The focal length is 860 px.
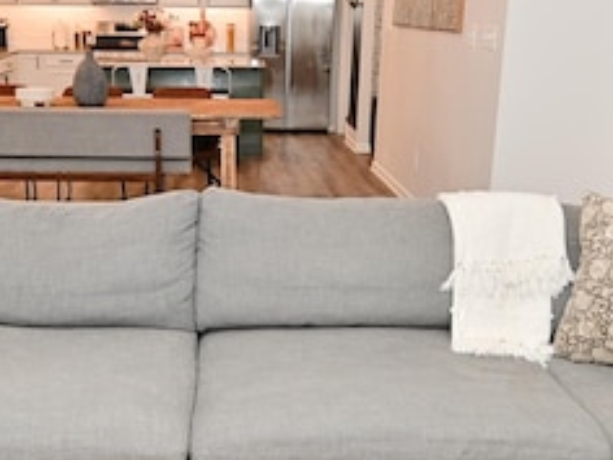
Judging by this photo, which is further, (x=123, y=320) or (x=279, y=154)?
(x=279, y=154)

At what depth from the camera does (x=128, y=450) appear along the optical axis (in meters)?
1.89

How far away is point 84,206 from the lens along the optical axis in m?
2.54

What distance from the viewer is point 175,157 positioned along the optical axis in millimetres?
4535

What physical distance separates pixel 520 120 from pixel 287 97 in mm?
5622

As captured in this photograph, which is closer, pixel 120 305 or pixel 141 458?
pixel 141 458

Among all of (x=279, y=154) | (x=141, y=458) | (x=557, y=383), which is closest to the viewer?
(x=141, y=458)

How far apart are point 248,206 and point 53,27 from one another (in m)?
8.01

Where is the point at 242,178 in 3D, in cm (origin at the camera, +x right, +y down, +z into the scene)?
(-55, -42, 718)

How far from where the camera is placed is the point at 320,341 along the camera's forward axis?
7.85ft

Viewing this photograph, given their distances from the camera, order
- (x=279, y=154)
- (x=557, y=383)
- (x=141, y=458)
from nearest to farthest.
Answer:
(x=141, y=458) < (x=557, y=383) < (x=279, y=154)

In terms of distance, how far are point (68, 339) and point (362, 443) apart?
90cm

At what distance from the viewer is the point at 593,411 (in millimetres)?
2108

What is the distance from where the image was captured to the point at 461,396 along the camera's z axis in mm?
2077

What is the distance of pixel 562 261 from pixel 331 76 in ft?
24.7

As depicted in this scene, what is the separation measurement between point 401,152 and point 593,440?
4705 millimetres

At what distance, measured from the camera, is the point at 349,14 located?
9546 mm

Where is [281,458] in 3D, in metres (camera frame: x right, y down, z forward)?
(-0.06, 0.52, 1.93)

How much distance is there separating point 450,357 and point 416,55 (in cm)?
408

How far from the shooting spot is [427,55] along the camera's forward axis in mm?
5786

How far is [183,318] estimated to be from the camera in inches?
98.3

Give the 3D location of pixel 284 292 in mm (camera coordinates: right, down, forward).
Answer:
(-69, 184, 2487)
